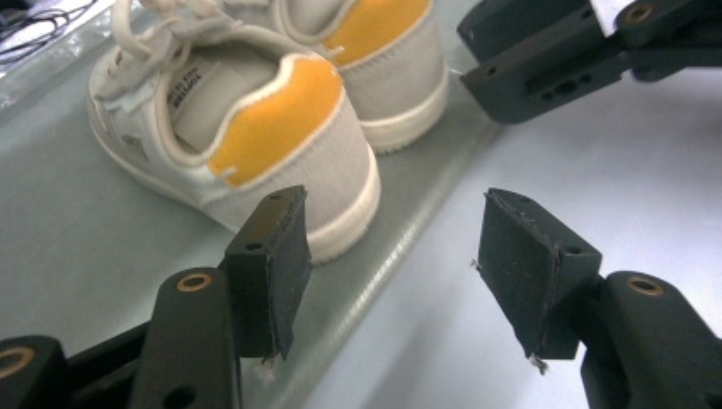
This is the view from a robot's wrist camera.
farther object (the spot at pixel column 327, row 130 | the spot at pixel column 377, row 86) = the spot at pixel column 377, row 86
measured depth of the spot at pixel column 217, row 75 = 12.7 centimetres
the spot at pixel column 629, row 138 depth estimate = 16.1 centimetres
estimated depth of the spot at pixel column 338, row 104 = 11.7 centimetres
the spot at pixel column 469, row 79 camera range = 12.1 centimetres
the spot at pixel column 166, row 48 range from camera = 12.0 centimetres
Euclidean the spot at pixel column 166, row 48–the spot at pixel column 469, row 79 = 10.0 centimetres
